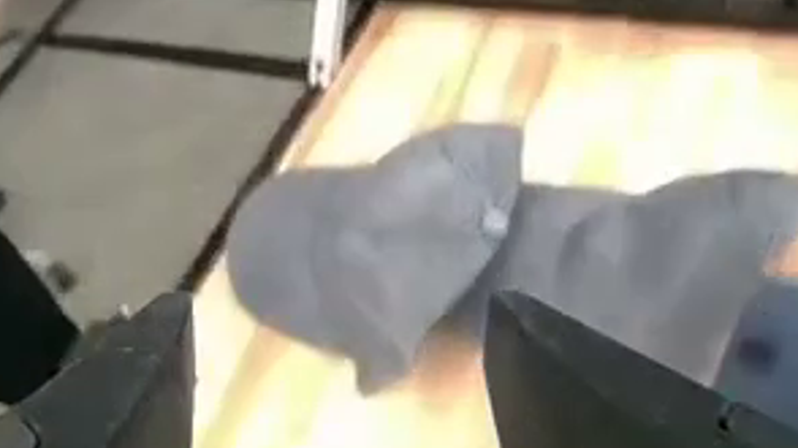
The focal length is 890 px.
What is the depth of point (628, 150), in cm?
64.1
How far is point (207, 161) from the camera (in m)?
2.072
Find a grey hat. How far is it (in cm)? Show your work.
Location: (362, 245)
Opposite edges: (290, 336), (444, 128)
Size in pixels = sqrt((444 - 290)^2 + (336 - 128)^2) = 259 px
Actual size ≈ 18.1 cm
Depth = focal length * actual size / size in pixels = 890 * 18.1 / 259 = 62.2 cm
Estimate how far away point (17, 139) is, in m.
2.380
